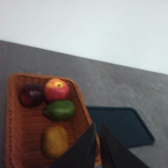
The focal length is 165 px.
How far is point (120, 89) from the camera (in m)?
0.76
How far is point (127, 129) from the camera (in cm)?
55.5
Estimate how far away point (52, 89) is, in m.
0.46
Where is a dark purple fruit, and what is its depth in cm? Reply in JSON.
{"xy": [31, 95], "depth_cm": 42.6}
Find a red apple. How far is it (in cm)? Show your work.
Location: (56, 89)
Edge pixels: (44, 91), (69, 86)
Apparent size = √((69 - 44)² + (91 - 86)²) = 25 px
Real size ≈ 7.1 cm
Depth = focal length × real size / apparent size = 165 × 7.1 / 25 = 46.9 cm
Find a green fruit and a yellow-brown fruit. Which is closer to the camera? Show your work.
Green fruit: pixel (59, 110), depth ≈ 42.9 cm
Yellow-brown fruit: pixel (54, 141), depth ≈ 35.3 cm
Depths: 35.3 < 42.9
Closer to the camera: yellow-brown fruit
